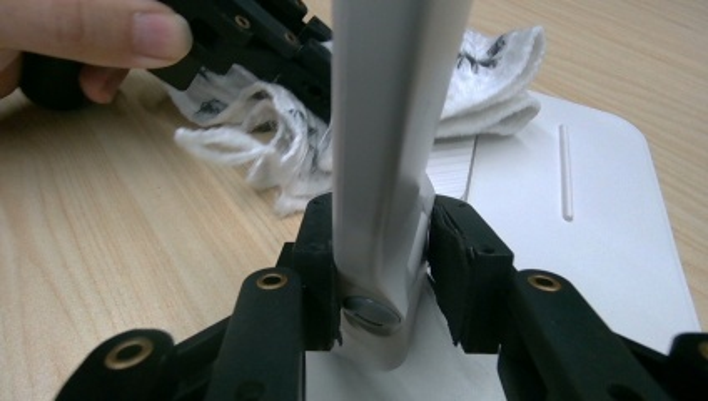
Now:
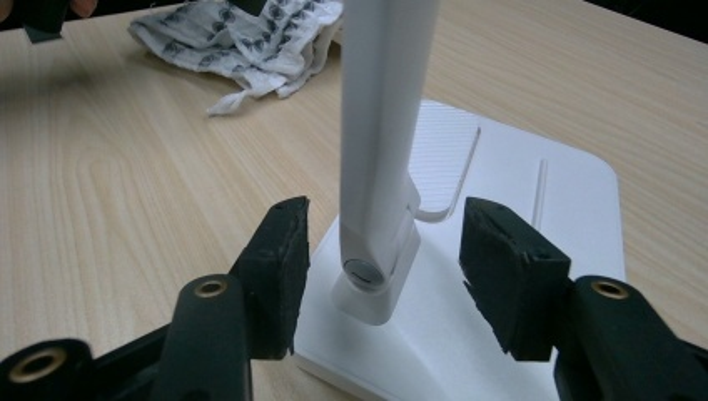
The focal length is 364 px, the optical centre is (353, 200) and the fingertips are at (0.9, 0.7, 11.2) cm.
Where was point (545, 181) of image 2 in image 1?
[569, 152]
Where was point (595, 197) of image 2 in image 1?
[630, 169]
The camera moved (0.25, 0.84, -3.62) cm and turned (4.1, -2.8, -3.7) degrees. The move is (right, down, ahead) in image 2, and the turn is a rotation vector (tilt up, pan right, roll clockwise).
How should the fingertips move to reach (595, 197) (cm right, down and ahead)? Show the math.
Same point in image 1: (630, 169)
Lens distortion: small
Corrected for the turn = (630, 169) rotated by (-4.1, 2.8, 3.7) degrees = (659, 214)
Shift in x = 659 - 595 = 64 px
Pixels from centre = 659 - 353 = 306 px
Depth = (focal length * move right - pixels from centre * move ahead) / shift = (364 * 0.25 - 306 * (-3.62)) / 64 = (91 - (-1107.72)) / 64 = 1198.72 / 64 = 18.7 cm
Right of the camera = (x - centre x) * depth / focal length = (595 - 353) * 18.7 / 364 = 12.4 cm
Down from the camera = (y - centre y) * depth / focal length = (197 - 200) * 18.7 / 364 = -0.2 cm
Offset = (right, down, depth) - fingertips = (12.4, -0.2, 18.7) - (0.9, 0.7, 11.2) = (11.5, -0.9, 7.5) cm
Is that point where the fingertips would close? no
